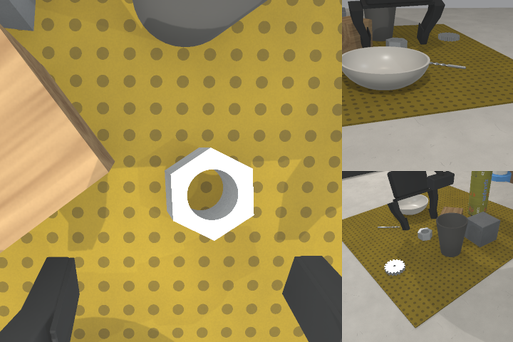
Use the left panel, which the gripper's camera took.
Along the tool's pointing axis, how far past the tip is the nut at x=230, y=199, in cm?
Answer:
Estimated 2.0 centimetres.
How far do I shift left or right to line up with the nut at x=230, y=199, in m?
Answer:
Just about 0.021 metres to the right.
